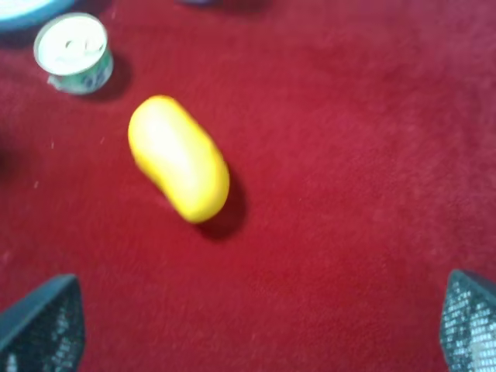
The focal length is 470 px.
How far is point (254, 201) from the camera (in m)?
0.413
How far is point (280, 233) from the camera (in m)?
0.401
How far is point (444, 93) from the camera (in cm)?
46.3
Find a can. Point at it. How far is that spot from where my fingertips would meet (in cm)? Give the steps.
Where the fingertips would meet: pixel (264, 308), depth ≈ 12.0 cm
Can: pixel (73, 52), depth ≈ 43.3 cm
Ahead = object depth - fingertip depth = 43.3 - 12.0 = 31.3 cm
Right of the fingertips ≈ -16.4 cm
Down from the fingertips ≈ -15.6 cm
Distance = sqrt(ahead^2 + right^2 + down^2) = sqrt(31.3^2 + (-16.4)^2 + (-15.6)^2) = 38.6 cm
